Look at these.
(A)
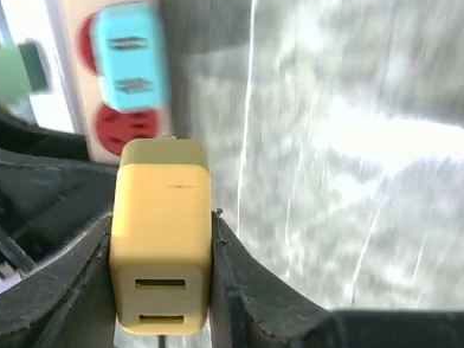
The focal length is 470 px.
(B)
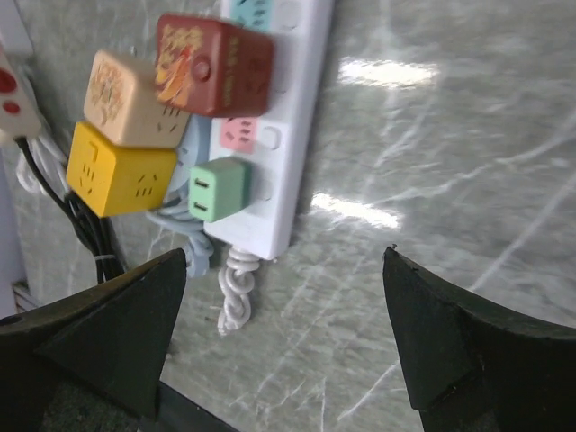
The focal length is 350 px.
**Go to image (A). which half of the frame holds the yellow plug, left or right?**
left

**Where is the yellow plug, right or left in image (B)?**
left

